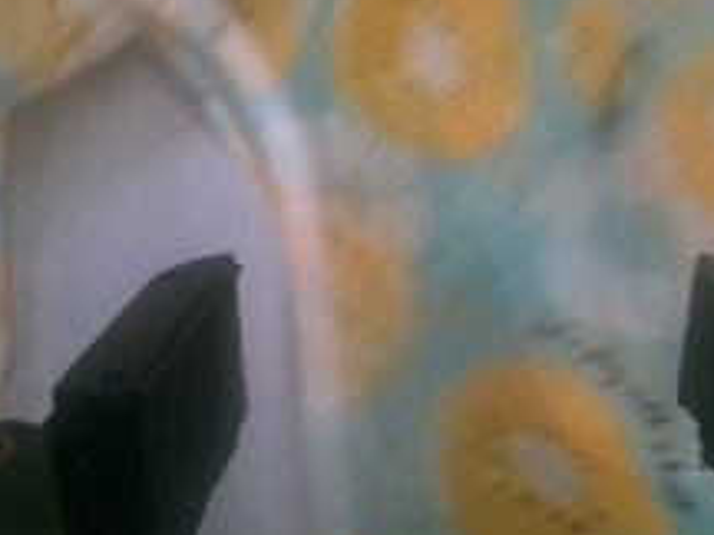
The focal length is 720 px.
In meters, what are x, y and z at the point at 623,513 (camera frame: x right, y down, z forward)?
(0.054, 0.050, 0.142)

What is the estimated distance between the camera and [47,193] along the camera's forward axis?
0.528 feet

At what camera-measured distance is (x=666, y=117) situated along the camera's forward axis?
0.518 ft

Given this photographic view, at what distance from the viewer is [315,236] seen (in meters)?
0.152

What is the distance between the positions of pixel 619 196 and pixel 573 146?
0.015 metres

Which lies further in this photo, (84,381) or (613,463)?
(613,463)

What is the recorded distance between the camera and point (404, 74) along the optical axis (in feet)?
0.517

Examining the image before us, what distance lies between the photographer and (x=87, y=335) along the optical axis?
0.154 m

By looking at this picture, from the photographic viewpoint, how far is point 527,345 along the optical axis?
0.489ft

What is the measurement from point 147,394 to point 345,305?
0.080 m

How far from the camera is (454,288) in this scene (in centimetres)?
15.1

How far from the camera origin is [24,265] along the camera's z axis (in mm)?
158

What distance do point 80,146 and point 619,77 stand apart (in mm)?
122

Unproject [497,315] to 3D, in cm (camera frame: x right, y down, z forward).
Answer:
(3.0, 1.0, 15.0)

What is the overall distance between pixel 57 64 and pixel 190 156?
3.2cm

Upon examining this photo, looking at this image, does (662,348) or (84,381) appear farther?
(662,348)
